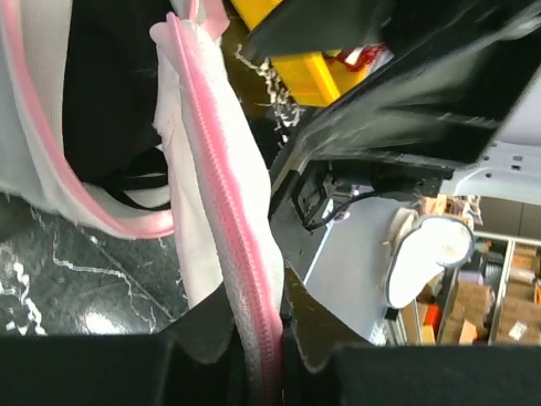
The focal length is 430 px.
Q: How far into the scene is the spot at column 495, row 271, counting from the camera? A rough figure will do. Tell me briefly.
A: 3.95 m, roughly.
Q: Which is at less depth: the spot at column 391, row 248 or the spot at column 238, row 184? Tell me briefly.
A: The spot at column 238, row 184 is the nearer one.
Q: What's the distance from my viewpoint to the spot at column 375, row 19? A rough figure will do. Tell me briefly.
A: Somewhere near 0.22 m.
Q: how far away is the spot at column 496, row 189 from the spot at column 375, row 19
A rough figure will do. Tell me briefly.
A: Approximately 0.30 m.
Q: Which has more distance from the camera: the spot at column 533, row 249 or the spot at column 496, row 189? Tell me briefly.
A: The spot at column 533, row 249 is deeper.
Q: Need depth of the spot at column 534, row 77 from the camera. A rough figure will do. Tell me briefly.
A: Around 0.15 m.
